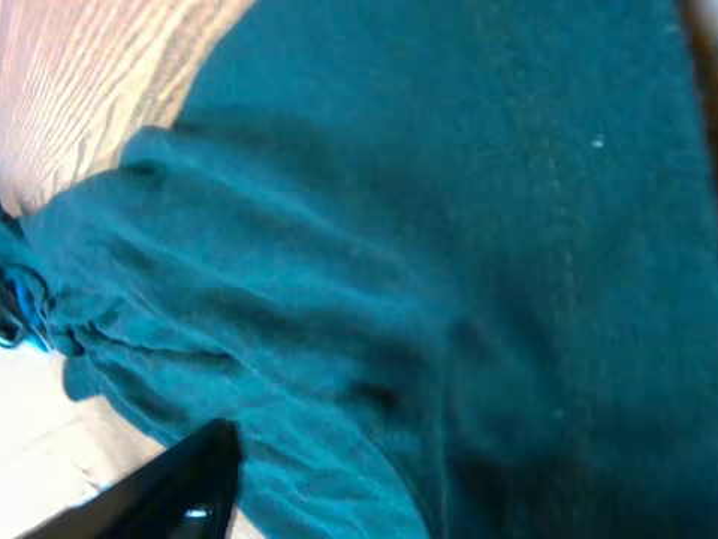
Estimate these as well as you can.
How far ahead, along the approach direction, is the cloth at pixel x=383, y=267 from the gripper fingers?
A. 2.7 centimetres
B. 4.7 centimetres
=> A
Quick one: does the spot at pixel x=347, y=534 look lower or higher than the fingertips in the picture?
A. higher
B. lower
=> B
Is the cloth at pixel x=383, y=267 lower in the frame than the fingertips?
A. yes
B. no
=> B
